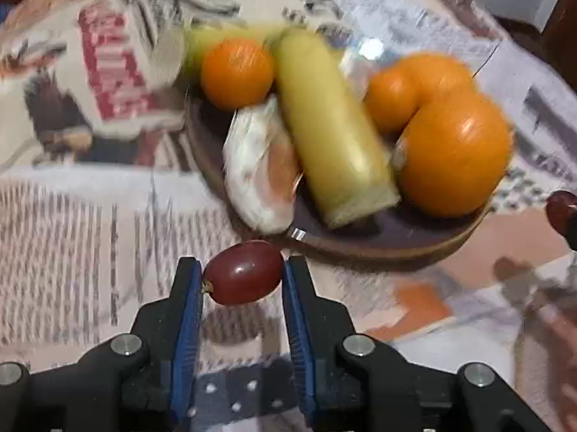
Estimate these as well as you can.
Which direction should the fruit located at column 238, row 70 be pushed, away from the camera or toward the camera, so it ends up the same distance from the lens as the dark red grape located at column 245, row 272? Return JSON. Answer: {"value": "toward the camera"}
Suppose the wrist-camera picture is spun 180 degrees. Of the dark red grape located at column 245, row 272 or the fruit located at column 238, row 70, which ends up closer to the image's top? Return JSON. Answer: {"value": "the dark red grape"}
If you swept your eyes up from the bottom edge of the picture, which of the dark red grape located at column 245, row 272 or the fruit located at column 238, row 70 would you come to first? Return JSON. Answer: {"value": "the dark red grape"}
